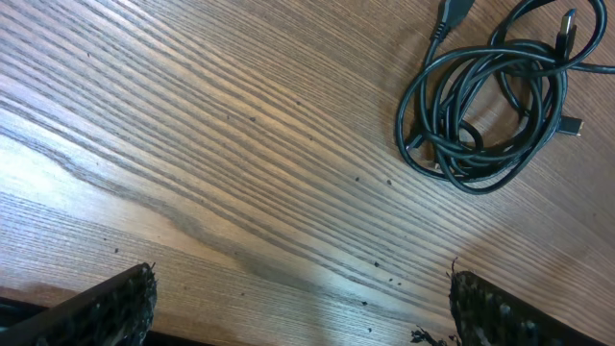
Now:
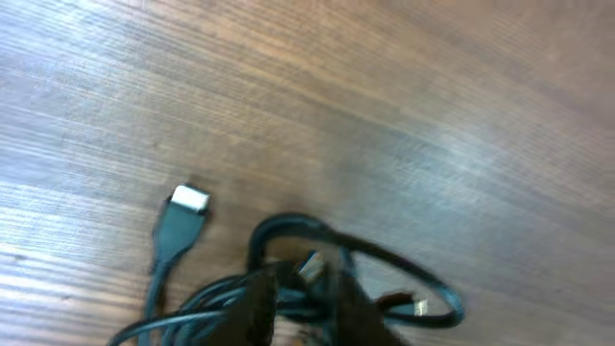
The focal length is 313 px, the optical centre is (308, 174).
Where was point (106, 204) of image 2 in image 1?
[359, 78]
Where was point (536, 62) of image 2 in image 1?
out of view
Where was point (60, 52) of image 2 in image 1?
out of view
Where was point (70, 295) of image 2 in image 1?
[315, 139]
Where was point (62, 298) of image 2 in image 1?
[310, 140]
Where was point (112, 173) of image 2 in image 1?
[370, 58]
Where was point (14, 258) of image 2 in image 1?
[296, 103]
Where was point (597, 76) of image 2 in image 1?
out of view
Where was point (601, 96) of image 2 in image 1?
out of view
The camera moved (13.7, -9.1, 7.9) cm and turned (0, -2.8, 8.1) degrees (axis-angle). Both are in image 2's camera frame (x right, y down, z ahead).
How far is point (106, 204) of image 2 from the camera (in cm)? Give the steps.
Same point in image 1: (359, 78)
Lens distortion: small
With the camera's turn undone = (359, 78) rotated by (0, 2.8, -8.1) degrees = (361, 70)
Shift in x = 361 - 106 = 255 px
Pixels from centre = 361 - 308 = 53 px
Depth = (focal length · move right - pixels from centre · move ahead) / shift = (313 · 13.7 - 53 · 7.9) / 255 = (4288.1 - 418.7) / 255 = 3869.4 / 255 = 15.2 cm
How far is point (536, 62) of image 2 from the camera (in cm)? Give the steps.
Same point in image 1: out of view, so can't triangulate
Estimated depth ≈ 17.9 cm
